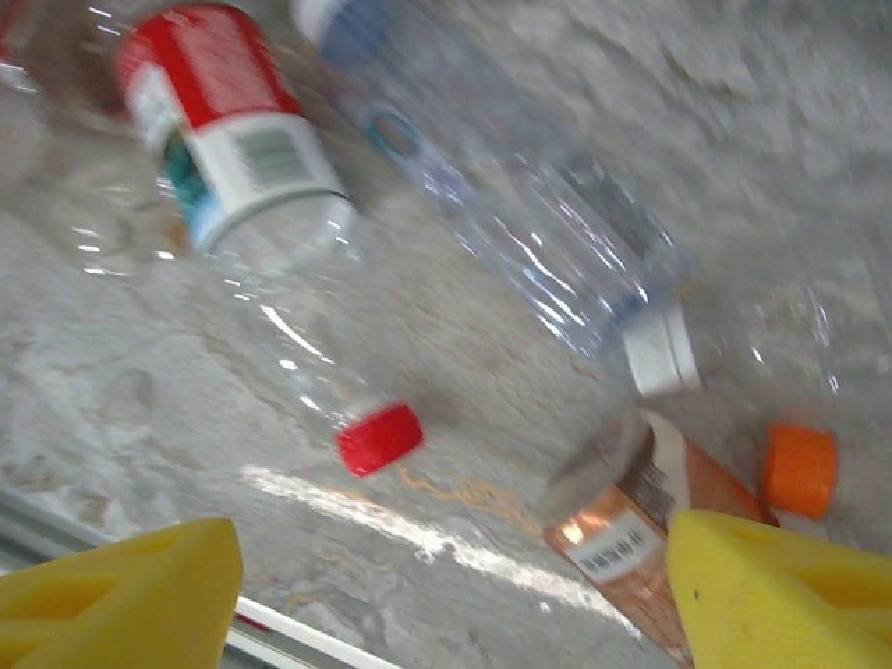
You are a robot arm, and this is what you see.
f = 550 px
If someone accidentally deleted half the image and the orange cap at [799, 473] vanished, which half went, left or right?
Right
A list of the two items meant to run from right to left was accidentally written left to right. Which item heads that mistaken list, the orange cap at [799, 473] or the red-and-white-labelled bottle at [239, 133]?
The red-and-white-labelled bottle
To stack the red-and-white-labelled bottle at [239, 133] on top of the red cap at [378, 435], which way across the picture must the red-and-white-labelled bottle at [239, 133] be moved, left or right?
Right
